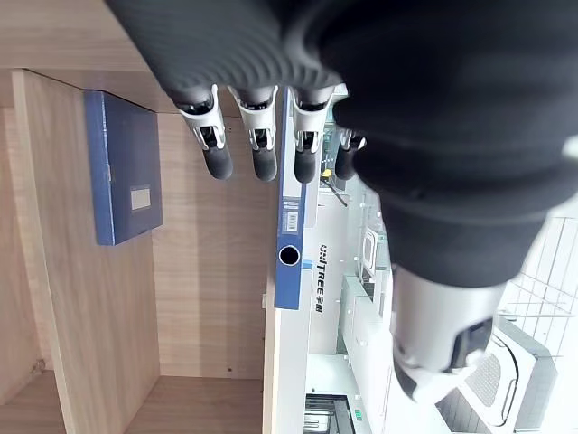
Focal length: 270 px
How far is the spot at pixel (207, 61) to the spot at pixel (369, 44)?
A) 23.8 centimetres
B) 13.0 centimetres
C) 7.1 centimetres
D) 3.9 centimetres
D) 3.9 centimetres
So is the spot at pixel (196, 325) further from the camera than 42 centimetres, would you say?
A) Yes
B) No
A) Yes
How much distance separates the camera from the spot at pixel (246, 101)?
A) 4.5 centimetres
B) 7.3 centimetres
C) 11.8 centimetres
C) 11.8 centimetres
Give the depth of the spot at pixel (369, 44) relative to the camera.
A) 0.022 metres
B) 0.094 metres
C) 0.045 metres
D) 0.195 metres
C) 0.045 metres
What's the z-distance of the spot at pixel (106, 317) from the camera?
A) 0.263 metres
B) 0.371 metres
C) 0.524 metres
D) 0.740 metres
C) 0.524 metres
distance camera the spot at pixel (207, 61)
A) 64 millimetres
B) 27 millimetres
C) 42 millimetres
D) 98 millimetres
A) 64 millimetres
